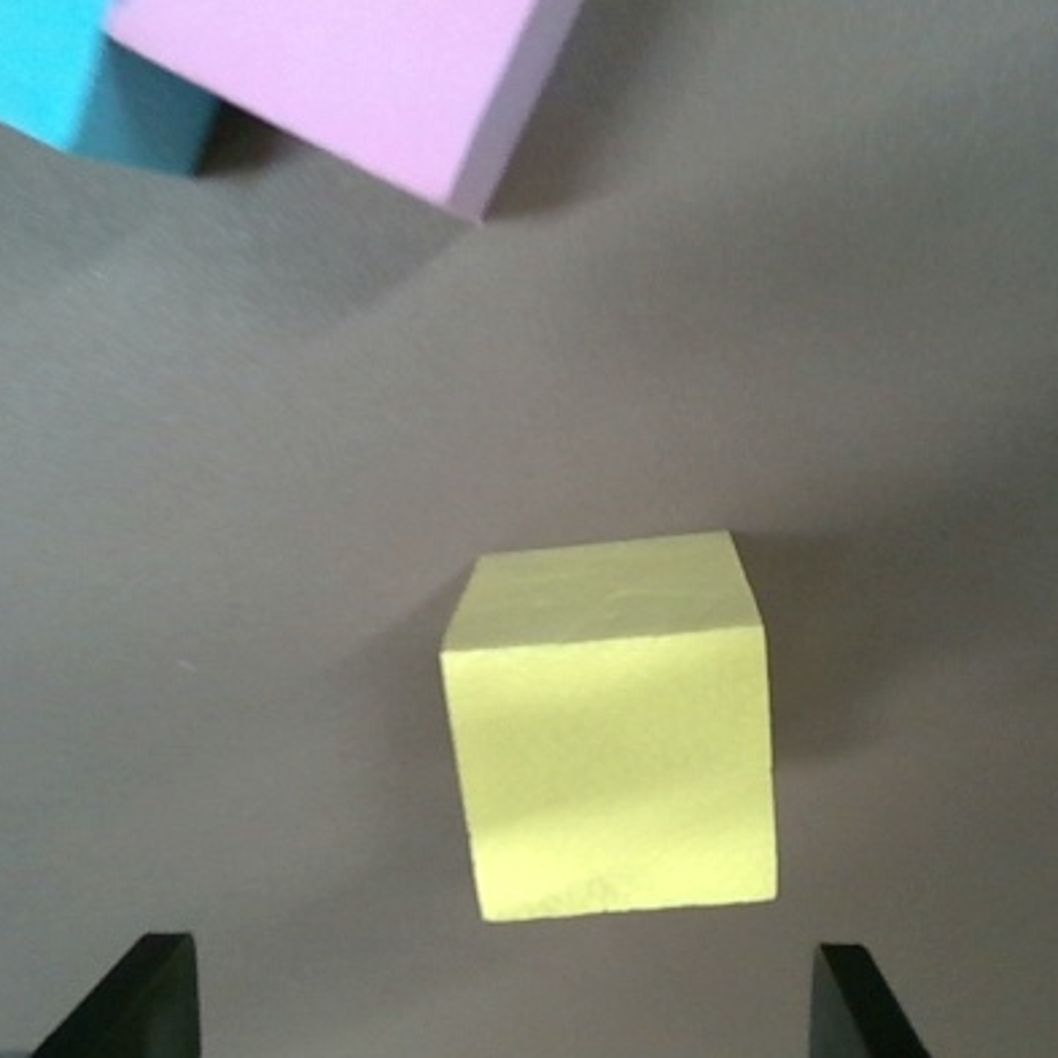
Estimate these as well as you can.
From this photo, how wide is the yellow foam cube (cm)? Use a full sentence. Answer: From the image, the width of the yellow foam cube is estimated at 5.8cm.
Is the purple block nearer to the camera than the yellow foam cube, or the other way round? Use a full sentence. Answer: Of the yellow foam cube and the purple block, the camera is closer to the purple block.
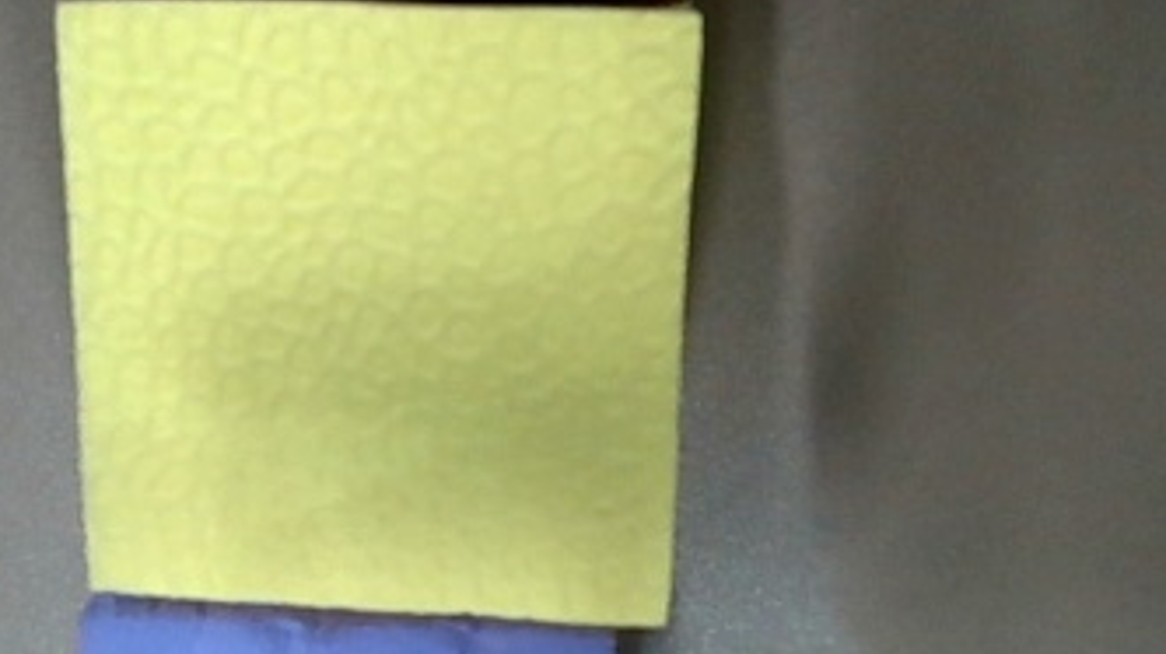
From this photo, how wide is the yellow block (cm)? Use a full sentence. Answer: From the image, the width of the yellow block is estimated at 5.8cm.
